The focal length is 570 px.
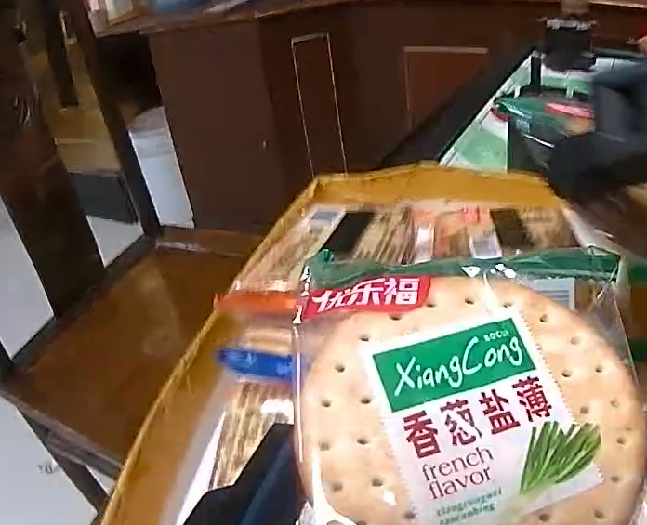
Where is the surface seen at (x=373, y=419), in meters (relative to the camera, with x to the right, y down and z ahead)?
(0.009, 0.031, 0.110)

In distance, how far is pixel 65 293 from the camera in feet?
2.760

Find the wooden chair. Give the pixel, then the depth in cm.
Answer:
[19,213], 75.4 cm

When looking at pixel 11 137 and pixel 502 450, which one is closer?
pixel 502 450

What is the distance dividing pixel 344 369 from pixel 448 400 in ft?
0.073

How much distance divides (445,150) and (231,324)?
0.263 m

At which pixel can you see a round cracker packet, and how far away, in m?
(475,445), 0.105 m

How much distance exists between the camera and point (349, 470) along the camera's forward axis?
105mm

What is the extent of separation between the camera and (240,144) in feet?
5.394

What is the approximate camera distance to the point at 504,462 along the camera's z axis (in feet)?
0.336

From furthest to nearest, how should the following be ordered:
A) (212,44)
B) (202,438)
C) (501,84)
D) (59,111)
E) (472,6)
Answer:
(59,111)
(212,44)
(472,6)
(501,84)
(202,438)

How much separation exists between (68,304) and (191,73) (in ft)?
3.097

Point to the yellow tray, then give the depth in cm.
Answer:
(131, 492), 18.3 cm

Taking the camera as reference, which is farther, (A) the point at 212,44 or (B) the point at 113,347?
(A) the point at 212,44

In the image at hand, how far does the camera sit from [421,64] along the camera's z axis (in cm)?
142.4

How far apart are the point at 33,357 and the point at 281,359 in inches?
28.35

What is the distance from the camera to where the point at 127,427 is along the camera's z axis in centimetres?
64.2

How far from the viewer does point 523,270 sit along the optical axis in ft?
0.447

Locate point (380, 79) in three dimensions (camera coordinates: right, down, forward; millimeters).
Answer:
(140, -500, 1507)

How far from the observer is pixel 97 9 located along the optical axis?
167.4cm
